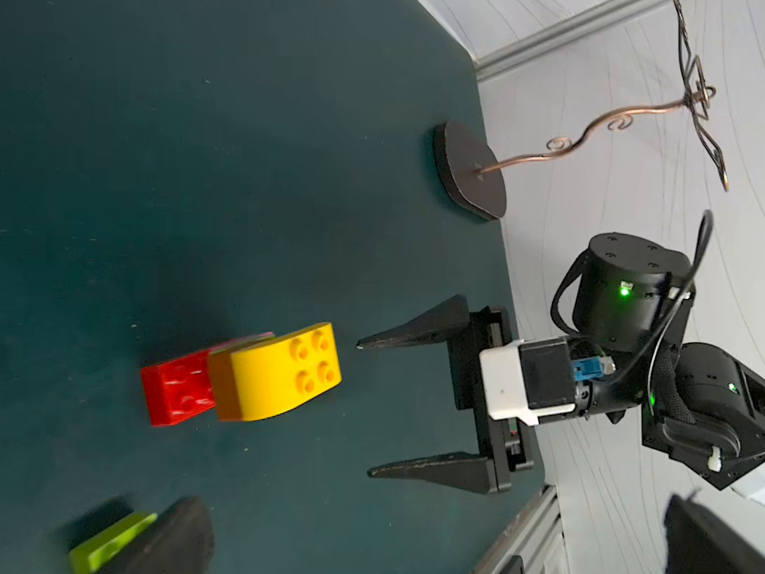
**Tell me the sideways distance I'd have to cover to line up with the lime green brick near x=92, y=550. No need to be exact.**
left: 0.16 m

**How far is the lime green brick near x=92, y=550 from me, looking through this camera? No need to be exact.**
0.22 m

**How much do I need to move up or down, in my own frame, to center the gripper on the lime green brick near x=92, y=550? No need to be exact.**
down: 0.12 m

